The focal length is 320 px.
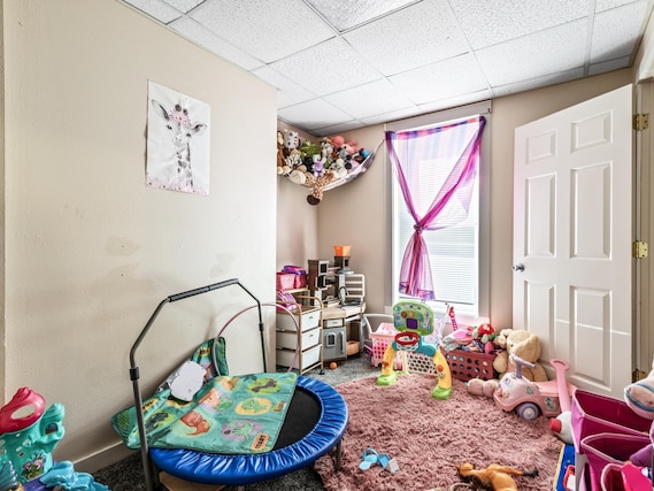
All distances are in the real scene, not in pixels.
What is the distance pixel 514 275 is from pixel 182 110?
272 cm

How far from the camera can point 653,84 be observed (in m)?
1.91

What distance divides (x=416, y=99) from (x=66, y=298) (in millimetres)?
2842

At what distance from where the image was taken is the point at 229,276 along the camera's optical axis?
7.77 feet

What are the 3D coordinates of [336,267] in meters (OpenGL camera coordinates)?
(0.11, -0.23, -3.48)

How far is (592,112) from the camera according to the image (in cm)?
207

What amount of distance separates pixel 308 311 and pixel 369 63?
1.97 meters

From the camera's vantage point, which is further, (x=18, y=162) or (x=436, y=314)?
(x=436, y=314)

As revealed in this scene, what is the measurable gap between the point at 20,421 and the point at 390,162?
126 inches

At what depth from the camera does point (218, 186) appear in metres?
2.28

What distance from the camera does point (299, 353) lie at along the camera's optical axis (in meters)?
2.64

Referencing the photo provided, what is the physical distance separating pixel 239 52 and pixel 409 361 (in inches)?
109

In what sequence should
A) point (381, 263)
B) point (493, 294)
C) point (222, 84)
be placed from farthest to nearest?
1. point (381, 263)
2. point (493, 294)
3. point (222, 84)

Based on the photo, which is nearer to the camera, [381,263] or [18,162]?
[18,162]

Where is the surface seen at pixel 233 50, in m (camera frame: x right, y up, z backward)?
(-0.61, 1.30, -2.18)

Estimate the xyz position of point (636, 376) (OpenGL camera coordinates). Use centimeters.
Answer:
(192, -81, -193)

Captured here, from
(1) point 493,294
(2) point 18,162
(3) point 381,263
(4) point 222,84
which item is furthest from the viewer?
(3) point 381,263

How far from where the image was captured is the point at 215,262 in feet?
7.44

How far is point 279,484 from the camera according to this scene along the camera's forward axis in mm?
1530

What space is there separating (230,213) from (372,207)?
1.65 metres

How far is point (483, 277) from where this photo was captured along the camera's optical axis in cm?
286

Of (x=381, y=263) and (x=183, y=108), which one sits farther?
(x=381, y=263)

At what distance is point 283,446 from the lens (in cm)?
147
